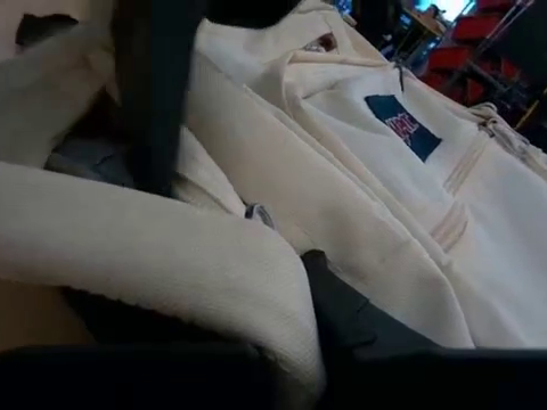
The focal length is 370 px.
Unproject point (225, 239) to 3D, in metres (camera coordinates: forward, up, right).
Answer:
(0.067, -0.006, -0.009)

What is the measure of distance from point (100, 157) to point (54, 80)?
1.42 inches

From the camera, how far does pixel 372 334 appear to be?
0.06m

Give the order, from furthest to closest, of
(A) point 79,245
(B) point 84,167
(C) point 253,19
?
1. (C) point 253,19
2. (B) point 84,167
3. (A) point 79,245

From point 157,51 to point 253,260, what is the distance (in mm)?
57

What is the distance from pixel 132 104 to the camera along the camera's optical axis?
0.300 feet

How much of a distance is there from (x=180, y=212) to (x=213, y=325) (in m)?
0.02

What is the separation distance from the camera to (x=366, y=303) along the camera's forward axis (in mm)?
75

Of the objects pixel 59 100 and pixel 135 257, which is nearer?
pixel 135 257

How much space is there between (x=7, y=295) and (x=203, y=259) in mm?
127

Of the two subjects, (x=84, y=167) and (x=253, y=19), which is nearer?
(x=84, y=167)

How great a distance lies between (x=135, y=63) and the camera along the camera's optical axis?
8.8 cm

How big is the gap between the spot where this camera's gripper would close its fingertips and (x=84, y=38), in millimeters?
97

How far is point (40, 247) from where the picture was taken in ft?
0.20

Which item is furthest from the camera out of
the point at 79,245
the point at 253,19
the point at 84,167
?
the point at 253,19

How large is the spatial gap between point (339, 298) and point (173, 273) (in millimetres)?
34

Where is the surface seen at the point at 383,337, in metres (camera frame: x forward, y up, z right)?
(0.061, -0.022, 0.018)

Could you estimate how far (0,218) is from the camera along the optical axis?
0.199ft

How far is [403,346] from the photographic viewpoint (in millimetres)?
59

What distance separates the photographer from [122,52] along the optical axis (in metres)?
0.09

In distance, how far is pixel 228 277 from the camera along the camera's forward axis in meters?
0.06

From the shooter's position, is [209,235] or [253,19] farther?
[253,19]

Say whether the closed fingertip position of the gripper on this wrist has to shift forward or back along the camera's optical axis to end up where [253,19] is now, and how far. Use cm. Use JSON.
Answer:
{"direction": "forward", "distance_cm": 5.2}

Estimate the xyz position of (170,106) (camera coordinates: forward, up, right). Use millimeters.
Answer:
(93, 25, -27)

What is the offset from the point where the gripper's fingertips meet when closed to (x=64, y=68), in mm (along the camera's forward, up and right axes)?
(5, 63, -70)
